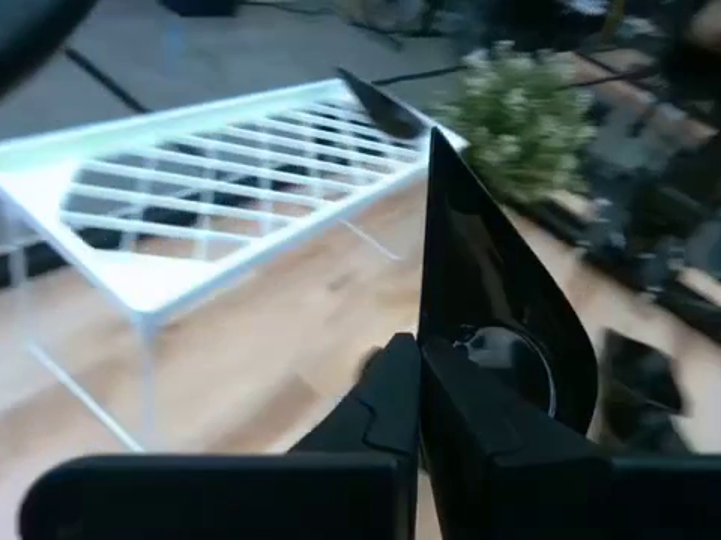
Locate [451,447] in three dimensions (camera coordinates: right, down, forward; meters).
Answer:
(0.014, 0.028, 0.075)

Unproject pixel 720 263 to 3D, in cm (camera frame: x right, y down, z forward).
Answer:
(151.0, -2.8, 198.0)

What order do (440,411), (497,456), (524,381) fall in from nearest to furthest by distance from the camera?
(497,456) < (440,411) < (524,381)

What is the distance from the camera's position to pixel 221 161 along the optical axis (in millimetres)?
350

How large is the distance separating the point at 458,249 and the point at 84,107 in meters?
2.430

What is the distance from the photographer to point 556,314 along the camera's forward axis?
0.425ft

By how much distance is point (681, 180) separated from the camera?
0.579 metres

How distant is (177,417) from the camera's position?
13.86 inches

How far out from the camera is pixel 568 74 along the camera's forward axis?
0.541 m

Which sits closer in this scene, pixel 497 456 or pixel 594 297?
pixel 497 456

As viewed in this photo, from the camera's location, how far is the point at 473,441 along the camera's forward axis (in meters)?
0.064

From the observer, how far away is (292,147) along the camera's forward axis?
38.8 cm

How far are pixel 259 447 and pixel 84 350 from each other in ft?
0.500

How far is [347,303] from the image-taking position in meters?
0.487

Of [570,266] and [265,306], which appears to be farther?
[570,266]

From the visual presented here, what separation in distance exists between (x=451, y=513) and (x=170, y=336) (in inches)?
14.46

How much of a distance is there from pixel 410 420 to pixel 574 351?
0.272ft

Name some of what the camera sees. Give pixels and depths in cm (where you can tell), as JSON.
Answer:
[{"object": "black teardrop-shaped mini plate", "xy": [484, 285], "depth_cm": 12.6}, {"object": "white lattice tray", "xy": [191, 195]}]
